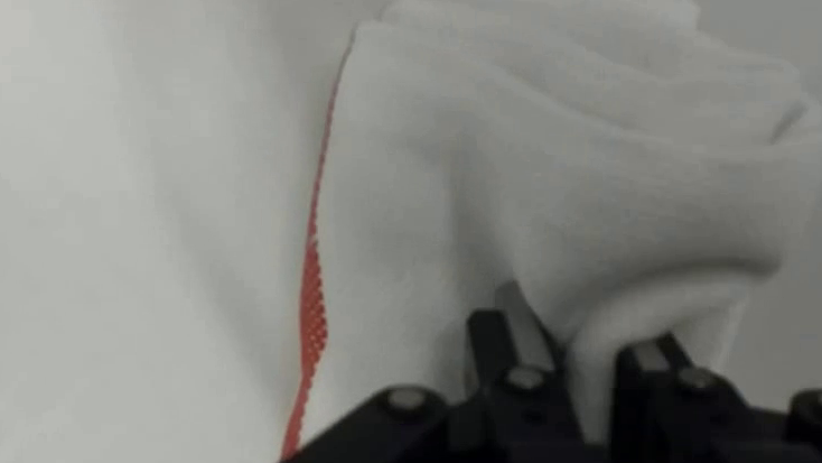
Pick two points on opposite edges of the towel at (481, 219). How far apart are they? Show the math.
Physical span ≈ 9.6 cm
Edge pixels: (312, 200), (784, 253)
Span in pixels = √((784 − 312)² + (253 − 200)²) = 475 px
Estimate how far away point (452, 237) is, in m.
0.164
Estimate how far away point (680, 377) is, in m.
0.131
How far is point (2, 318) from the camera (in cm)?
22.0
